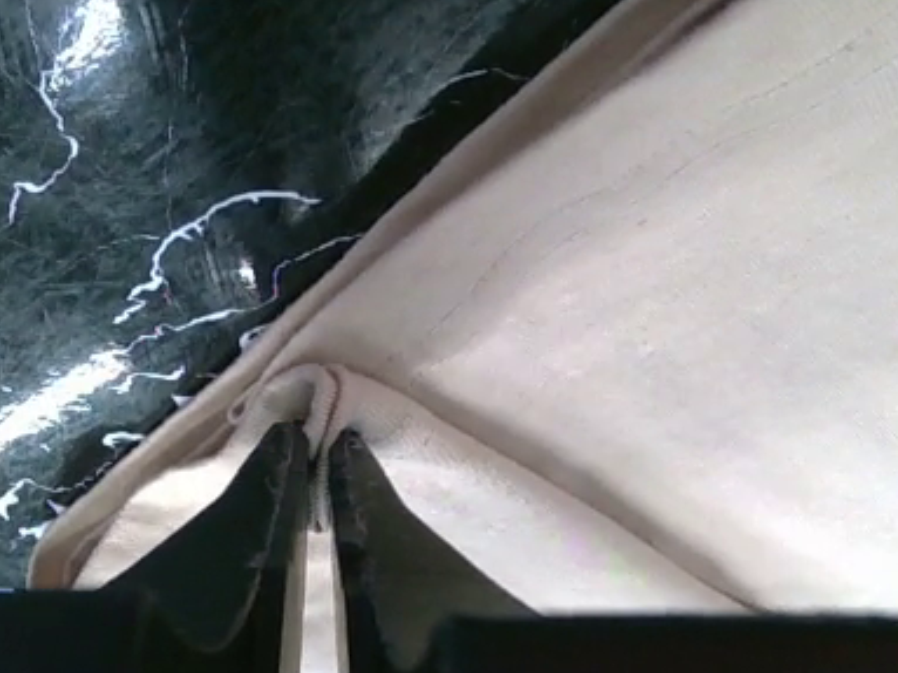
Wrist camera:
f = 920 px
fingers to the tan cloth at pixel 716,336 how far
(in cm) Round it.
7 cm
